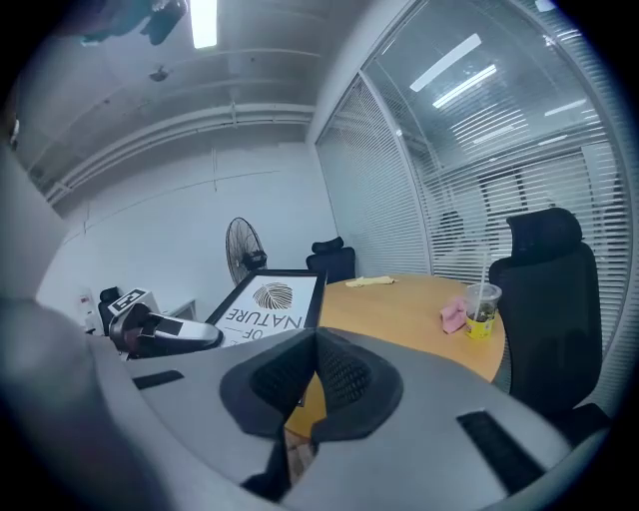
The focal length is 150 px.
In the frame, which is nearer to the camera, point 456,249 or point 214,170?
point 456,249

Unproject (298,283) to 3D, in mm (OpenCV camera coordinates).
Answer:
(-33, 53, 247)

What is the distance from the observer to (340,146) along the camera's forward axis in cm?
132.2

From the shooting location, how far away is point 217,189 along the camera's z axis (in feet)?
5.23

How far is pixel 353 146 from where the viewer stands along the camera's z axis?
1164 millimetres

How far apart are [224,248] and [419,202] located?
189.9 cm

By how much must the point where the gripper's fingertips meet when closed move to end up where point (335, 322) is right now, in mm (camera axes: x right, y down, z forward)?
(76, 215, 432)

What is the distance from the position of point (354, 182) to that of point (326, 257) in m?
0.78

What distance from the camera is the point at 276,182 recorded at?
179.2cm

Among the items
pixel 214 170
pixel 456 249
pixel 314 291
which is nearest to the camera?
pixel 314 291

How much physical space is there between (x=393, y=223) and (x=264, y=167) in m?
1.72

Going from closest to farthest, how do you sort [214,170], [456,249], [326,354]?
[326,354] < [456,249] < [214,170]

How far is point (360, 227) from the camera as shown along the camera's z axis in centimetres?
135.7

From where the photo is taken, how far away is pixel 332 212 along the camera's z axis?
1785 millimetres

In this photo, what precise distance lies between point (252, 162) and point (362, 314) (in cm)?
212.3

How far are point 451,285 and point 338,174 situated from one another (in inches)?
55.42

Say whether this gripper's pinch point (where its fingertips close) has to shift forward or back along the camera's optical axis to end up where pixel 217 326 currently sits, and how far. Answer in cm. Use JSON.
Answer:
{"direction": "forward", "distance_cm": 6.1}

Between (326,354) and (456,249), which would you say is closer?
(326,354)

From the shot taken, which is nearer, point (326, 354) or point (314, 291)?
point (326, 354)

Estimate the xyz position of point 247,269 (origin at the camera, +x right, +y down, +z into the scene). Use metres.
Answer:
(-0.624, 0.159, 1.264)

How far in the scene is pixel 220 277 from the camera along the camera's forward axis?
156.8 cm

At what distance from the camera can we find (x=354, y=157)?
1.19 m

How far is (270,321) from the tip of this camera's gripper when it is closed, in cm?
10.1

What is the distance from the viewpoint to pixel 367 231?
1.28 meters

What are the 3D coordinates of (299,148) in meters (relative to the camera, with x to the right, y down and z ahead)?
(-0.266, -1.488, 1.911)

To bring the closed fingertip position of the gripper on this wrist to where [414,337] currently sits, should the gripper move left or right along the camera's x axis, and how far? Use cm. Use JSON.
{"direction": "right", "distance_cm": 27.4}

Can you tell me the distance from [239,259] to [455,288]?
147.6cm
